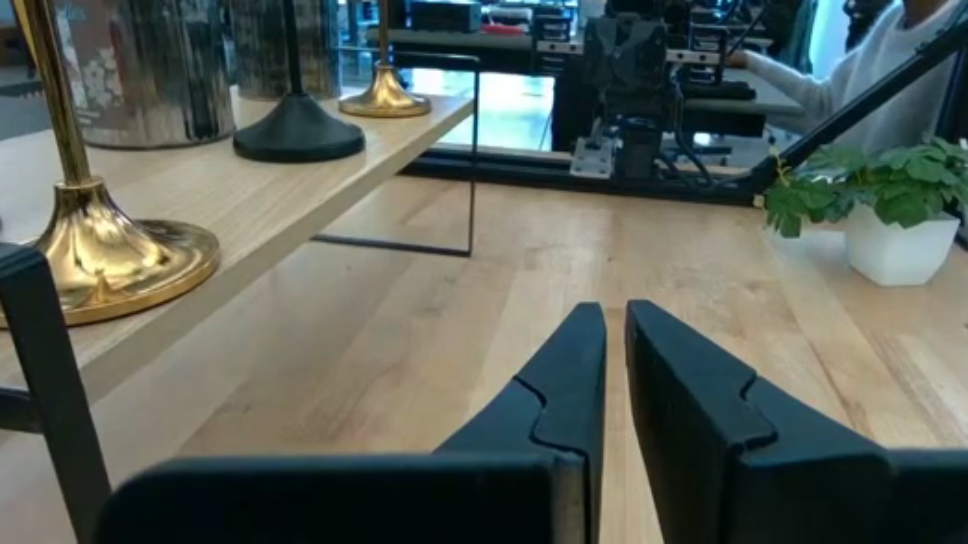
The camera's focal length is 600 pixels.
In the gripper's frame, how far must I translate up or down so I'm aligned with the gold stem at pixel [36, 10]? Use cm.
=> 5.3 centimeters up
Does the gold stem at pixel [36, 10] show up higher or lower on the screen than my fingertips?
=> higher
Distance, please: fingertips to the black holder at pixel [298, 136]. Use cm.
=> 25.5 centimeters
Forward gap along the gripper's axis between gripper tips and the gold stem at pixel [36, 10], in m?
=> 0.068 meters
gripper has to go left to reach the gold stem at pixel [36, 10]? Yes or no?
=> yes
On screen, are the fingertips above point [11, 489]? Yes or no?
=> yes
